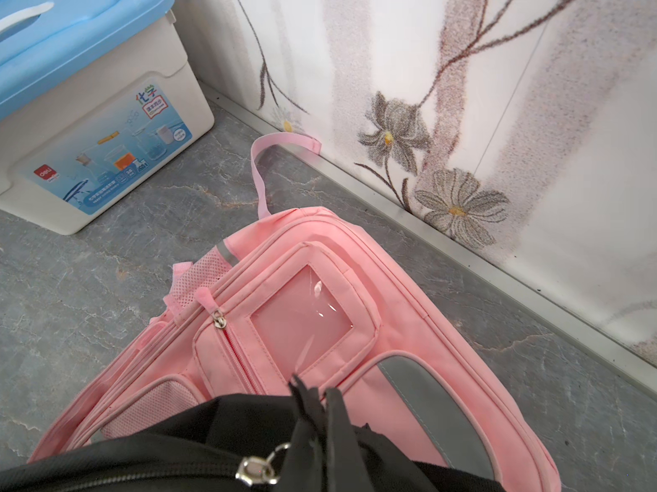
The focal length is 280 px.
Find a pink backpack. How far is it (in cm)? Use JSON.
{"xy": [296, 299], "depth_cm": 26.0}
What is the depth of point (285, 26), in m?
0.313
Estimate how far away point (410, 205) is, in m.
0.366
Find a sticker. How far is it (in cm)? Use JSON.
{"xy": [87, 168], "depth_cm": 36.5}
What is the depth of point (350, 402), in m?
0.224
